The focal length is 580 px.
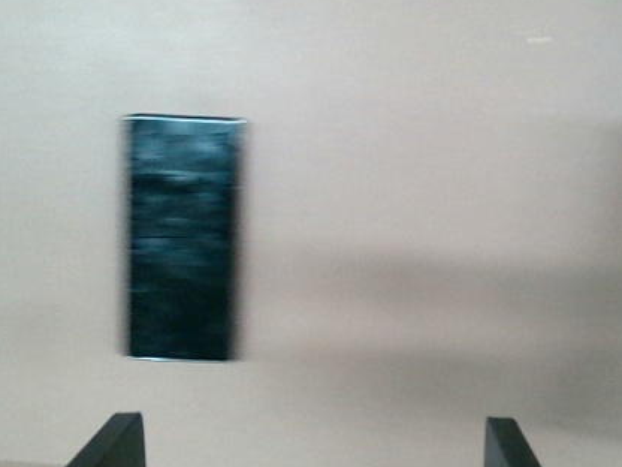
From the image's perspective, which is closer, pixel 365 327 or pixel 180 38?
pixel 180 38

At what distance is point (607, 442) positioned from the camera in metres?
0.40

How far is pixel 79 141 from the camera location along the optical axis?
1.232ft

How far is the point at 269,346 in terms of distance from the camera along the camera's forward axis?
1.291 ft

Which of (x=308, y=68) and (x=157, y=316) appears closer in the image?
(x=308, y=68)

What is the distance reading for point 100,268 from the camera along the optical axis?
0.39 m

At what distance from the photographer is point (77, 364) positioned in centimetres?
39.7

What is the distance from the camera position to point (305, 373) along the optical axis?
396mm

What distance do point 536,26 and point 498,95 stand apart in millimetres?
50

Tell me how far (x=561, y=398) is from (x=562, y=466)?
0.05 metres

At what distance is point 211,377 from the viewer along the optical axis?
0.40m

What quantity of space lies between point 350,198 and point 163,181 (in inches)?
4.72

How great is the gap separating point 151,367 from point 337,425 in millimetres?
131

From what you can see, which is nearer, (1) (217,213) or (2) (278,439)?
(1) (217,213)

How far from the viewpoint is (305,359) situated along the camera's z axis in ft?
1.29

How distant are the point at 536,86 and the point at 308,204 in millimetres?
167

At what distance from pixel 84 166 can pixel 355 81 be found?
7.09 inches

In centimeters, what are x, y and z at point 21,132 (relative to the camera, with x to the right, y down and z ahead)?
(-18.1, -6.4, 37.5)

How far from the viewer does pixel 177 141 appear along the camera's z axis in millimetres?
372

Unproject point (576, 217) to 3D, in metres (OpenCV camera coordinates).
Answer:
(0.179, -0.011, 0.376)

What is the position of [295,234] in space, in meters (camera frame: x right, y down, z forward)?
(-0.010, 0.000, 0.382)
